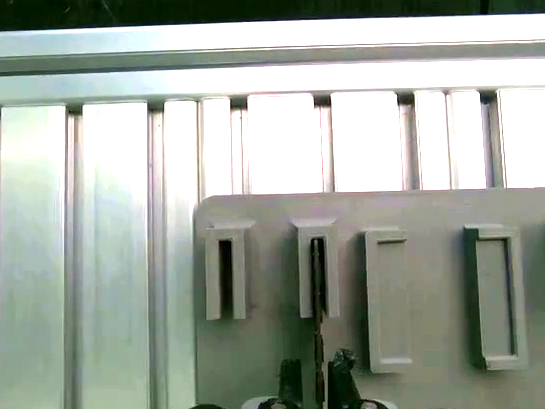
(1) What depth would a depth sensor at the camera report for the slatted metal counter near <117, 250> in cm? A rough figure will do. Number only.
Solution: 18
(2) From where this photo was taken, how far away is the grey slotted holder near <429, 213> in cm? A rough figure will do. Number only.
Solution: 18
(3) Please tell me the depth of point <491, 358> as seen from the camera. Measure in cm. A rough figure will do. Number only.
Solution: 17
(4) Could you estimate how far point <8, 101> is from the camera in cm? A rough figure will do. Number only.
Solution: 19
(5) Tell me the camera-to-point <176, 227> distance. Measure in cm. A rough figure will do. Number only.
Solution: 19
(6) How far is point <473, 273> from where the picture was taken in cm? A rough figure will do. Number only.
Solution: 17
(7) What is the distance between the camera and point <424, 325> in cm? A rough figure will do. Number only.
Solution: 18
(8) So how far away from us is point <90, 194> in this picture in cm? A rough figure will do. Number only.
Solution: 19
